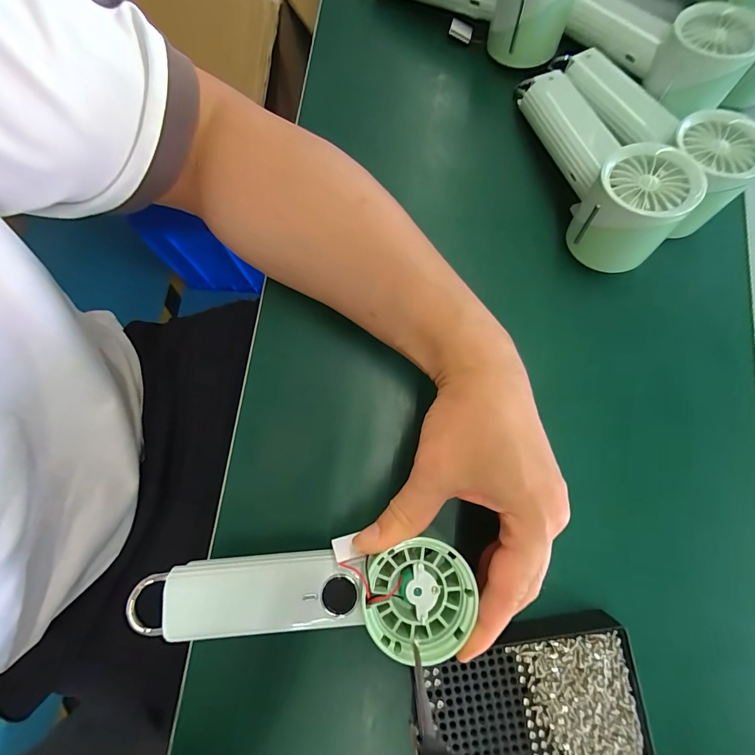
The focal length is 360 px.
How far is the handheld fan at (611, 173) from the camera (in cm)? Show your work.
Opposite edges: (516, 100), (688, 214)
Physical size ≈ 16.5 cm
Size in the image = √((688 - 516)² + (214 - 100)²) = 206 px
Depth = focal length × physical size / size in the image = 360 × 16.5 / 206 = 28.8 cm
